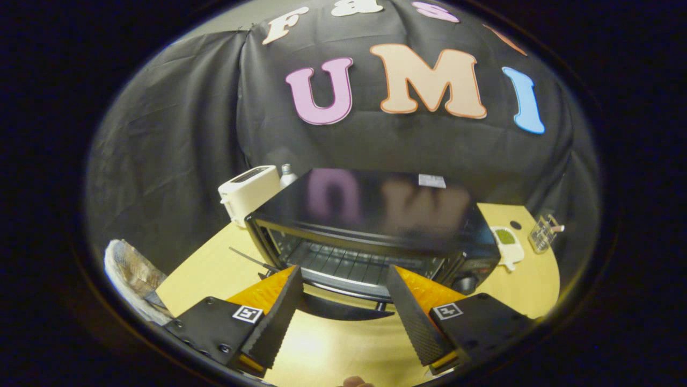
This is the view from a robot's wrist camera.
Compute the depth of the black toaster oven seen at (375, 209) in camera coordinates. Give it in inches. 8.7
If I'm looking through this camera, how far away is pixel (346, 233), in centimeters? 18.2
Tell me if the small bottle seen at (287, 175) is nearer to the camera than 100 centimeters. yes
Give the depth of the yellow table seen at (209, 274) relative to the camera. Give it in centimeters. 30.5
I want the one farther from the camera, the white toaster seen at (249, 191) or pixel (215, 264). white toaster seen at (249, 191)
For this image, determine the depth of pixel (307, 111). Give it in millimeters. 626
